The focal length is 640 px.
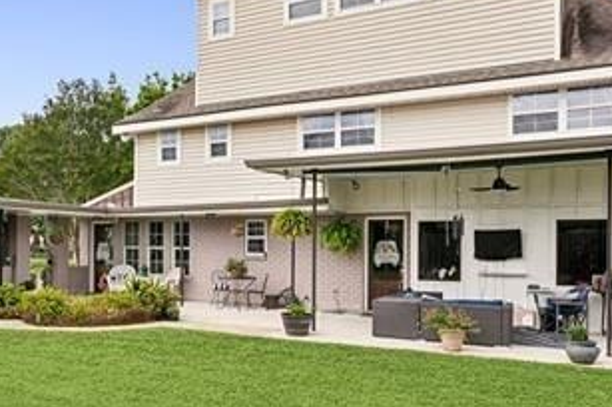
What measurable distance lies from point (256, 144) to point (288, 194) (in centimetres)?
169

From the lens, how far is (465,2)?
14268 millimetres

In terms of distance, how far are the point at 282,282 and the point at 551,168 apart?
6.13m

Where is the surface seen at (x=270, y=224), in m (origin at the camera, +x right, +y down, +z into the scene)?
(-0.92, 0.52, 15.40)

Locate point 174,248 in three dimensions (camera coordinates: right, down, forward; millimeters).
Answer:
(-3569, 1211, 16820)

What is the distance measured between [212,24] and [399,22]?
4.99 meters

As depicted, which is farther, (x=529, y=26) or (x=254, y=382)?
(x=529, y=26)

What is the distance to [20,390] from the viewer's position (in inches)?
257

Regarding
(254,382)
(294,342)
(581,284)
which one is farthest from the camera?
(581,284)

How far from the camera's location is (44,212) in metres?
15.6

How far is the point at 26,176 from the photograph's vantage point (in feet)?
115

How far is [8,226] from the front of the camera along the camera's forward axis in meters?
16.1

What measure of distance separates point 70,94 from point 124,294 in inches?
1035

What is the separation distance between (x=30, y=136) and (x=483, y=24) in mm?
28669

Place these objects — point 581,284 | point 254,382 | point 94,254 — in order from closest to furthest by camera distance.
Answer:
point 254,382
point 581,284
point 94,254

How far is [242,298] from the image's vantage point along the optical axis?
15.5 m

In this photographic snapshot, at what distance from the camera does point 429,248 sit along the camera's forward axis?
13.5 metres

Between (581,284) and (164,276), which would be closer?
(581,284)

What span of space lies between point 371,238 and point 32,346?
7.75 m

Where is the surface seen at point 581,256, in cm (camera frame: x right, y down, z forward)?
(487, 100, 1249)

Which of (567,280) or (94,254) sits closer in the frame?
(567,280)

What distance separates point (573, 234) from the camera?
12.6m

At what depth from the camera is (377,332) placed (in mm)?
10709
